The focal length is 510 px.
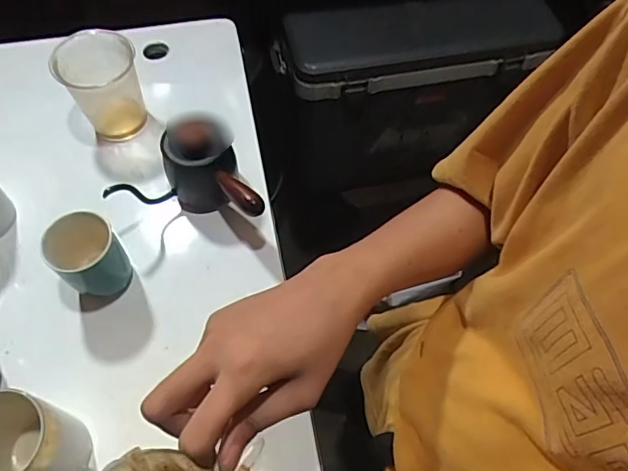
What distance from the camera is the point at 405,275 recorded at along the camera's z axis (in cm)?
36.2

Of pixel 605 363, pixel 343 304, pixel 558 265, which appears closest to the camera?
pixel 605 363

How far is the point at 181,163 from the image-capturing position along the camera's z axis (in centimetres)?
53.9

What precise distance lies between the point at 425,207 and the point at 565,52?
155 mm

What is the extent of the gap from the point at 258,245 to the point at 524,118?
31.4cm

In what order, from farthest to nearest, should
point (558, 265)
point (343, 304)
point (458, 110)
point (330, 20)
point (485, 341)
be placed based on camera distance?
point (458, 110), point (330, 20), point (485, 341), point (343, 304), point (558, 265)

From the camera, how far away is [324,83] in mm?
871

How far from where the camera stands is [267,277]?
555 mm

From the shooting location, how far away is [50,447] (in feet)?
1.287

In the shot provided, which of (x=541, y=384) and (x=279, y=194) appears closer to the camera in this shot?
(x=541, y=384)

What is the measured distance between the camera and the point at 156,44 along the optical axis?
74.9 cm

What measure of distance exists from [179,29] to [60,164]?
0.291 m

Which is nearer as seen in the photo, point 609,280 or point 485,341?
point 609,280

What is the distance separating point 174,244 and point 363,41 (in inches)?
24.15

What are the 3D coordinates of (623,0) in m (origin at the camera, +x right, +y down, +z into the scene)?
(0.164, -0.125, 0.270)

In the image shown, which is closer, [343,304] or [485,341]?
[343,304]

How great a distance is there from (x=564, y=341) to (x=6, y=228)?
0.573 metres

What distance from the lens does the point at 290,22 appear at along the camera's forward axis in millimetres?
897

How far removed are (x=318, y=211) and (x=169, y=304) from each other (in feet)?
2.213

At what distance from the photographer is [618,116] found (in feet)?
0.833

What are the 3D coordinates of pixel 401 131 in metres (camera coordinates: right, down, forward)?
(0.177, -0.211, 1.033)

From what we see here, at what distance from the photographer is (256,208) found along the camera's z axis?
510 mm

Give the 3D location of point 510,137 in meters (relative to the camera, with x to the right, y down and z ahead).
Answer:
(0.142, -0.071, 0.369)
